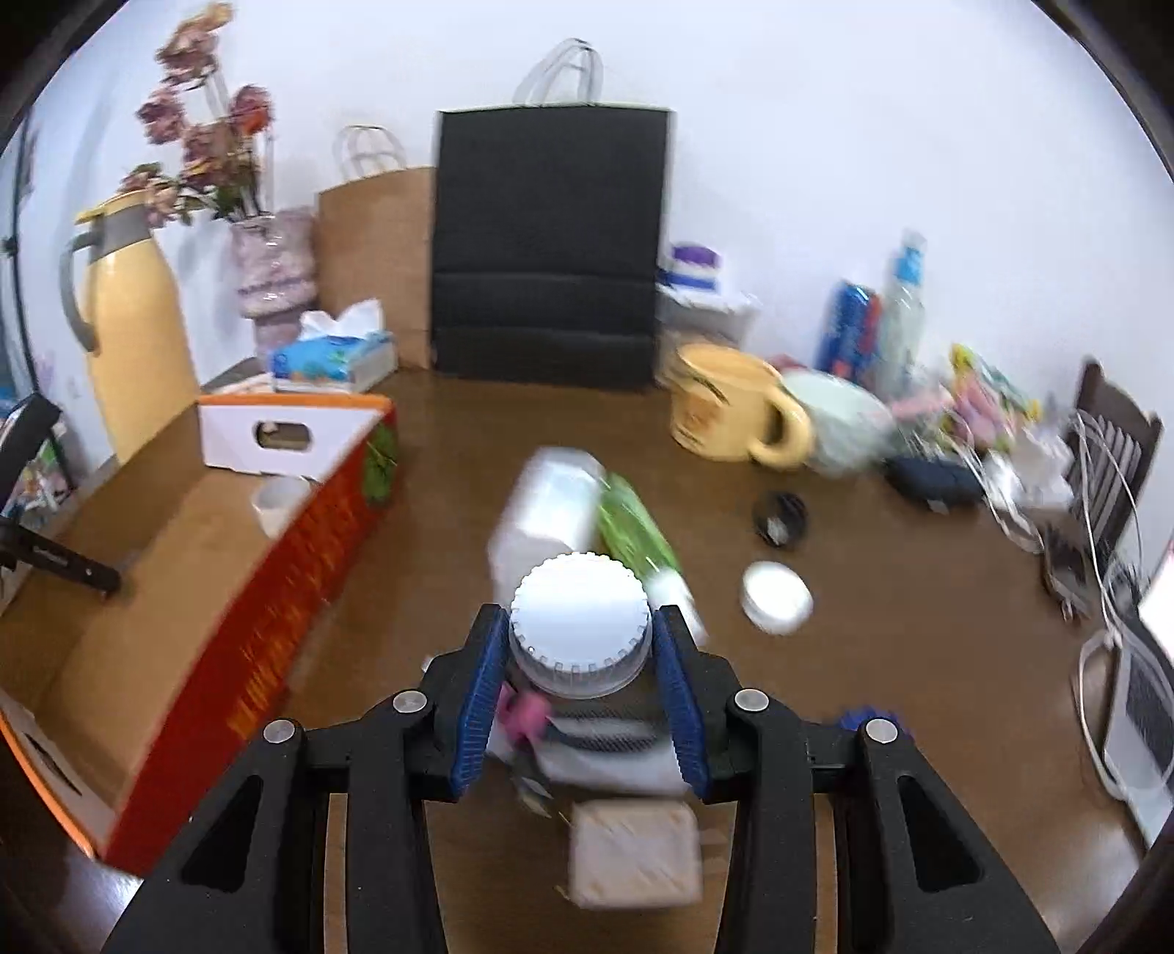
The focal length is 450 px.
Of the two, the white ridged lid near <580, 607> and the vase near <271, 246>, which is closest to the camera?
Closer: the white ridged lid

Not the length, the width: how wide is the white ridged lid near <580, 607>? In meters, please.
I'd put it at 0.034 meters.

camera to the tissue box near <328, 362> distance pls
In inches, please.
It's about 16.7 inches away.

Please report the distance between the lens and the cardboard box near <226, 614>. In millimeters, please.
The camera is 134 millimeters from the cardboard box near <226, 614>.

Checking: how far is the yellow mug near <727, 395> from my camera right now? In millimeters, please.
It's about 347 millimeters away.

